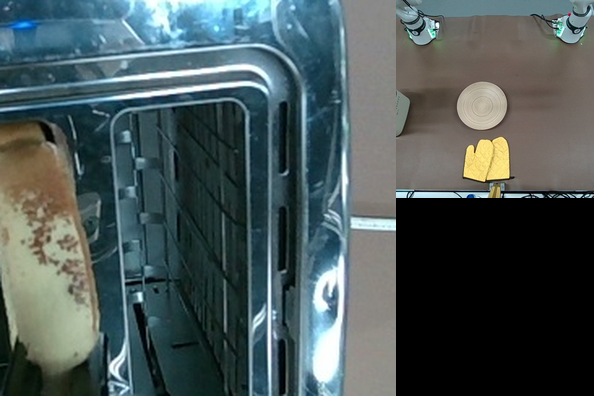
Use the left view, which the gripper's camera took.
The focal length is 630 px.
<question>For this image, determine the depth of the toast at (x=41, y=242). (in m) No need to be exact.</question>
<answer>0.14 m.</answer>
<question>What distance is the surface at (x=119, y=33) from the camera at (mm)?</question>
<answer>Maybe 156 mm.</answer>
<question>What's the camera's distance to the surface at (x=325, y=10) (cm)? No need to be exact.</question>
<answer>It's 17 cm away.</answer>
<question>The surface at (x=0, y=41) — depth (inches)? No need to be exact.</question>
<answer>Somewhere near 6 in.</answer>
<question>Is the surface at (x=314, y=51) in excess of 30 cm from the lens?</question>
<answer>Nope.</answer>
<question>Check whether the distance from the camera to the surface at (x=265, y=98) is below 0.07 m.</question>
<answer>Nope.</answer>
